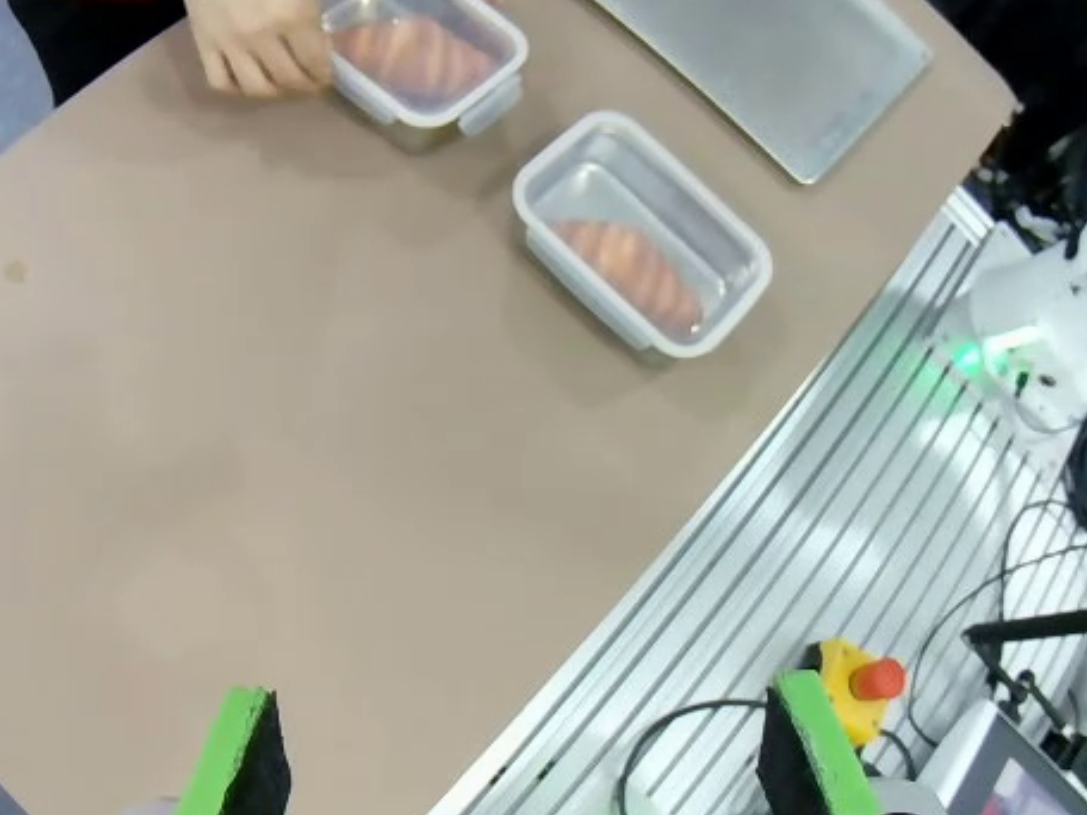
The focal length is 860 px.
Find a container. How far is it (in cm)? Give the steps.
Pixel: (601, 175)
Endpoints: (548, 148), (730, 330)
Size in the image = √((730 - 548)² + (330 - 148)²) = 257 px
True size ≈ 19.5 cm
Distance = focal length × true size / size in the image = 860 × 19.5 / 257 = 65.3 cm
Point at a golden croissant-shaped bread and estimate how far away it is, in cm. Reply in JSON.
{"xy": [616, 249], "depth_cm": 63.5}
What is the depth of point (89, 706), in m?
0.522
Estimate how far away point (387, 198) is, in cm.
64.5
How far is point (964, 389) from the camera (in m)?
0.910
